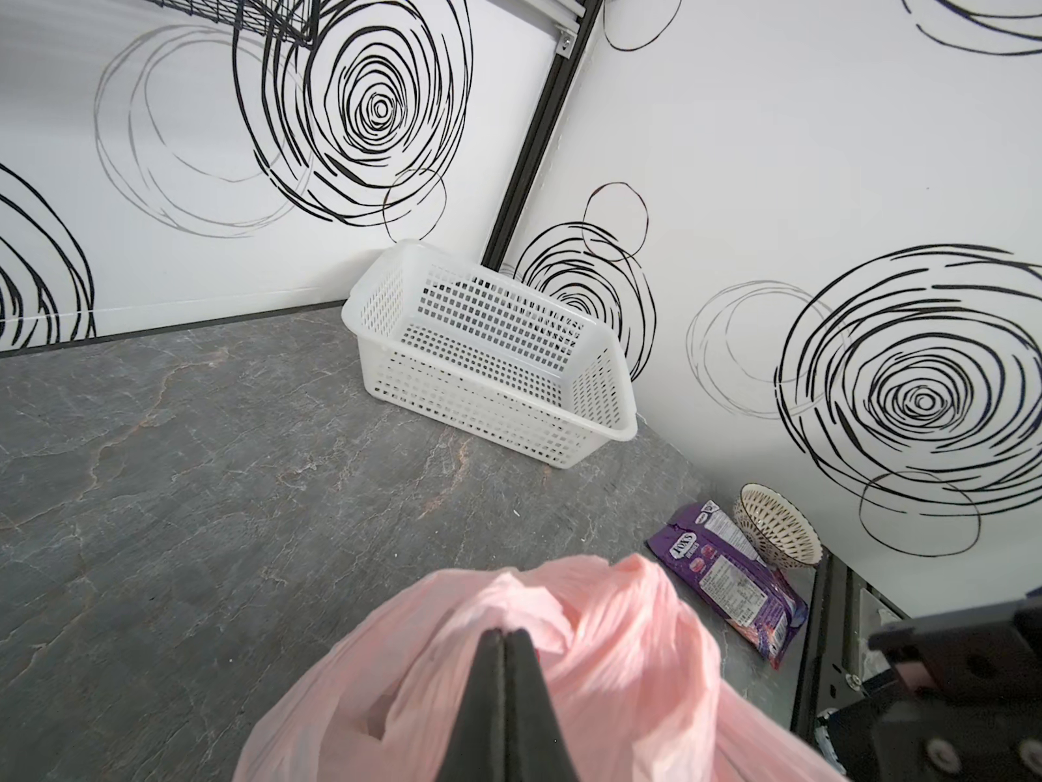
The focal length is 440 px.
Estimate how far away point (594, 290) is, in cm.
79.1
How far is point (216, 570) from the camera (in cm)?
33.4
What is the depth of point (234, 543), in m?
0.353
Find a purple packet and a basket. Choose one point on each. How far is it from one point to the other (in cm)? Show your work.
Purple packet: pixel (699, 547), depth ≈ 52.3 cm
Basket: pixel (474, 351), depth ≈ 68.0 cm
Offset across the image ≈ 36.4 cm
Depth offset = 68.0 - 52.3 = 15.7 cm
Straight-line distance = √(offset across the image² + depth offset²) = √(36.4² + 15.7²) = 39.6 cm
